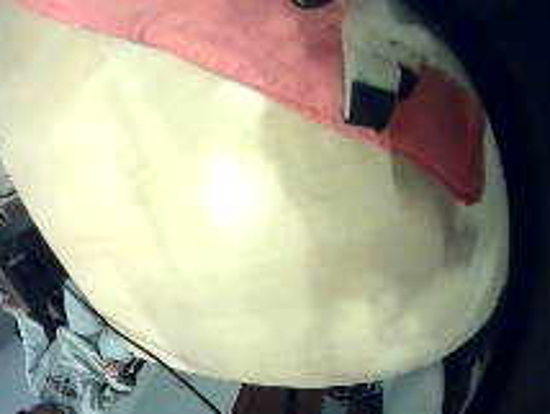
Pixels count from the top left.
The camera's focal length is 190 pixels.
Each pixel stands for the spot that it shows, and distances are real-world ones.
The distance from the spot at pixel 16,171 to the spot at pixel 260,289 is 29.9 cm.
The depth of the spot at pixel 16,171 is 8.3 cm.
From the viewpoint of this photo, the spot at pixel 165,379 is 108.0 cm away.
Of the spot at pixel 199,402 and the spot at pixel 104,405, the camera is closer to the spot at pixel 104,405.
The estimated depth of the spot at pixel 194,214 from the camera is 10.1 cm.
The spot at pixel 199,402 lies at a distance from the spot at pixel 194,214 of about 169.4 cm.
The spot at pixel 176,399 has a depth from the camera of 92.6 cm.
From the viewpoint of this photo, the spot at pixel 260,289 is 11.8 cm away.
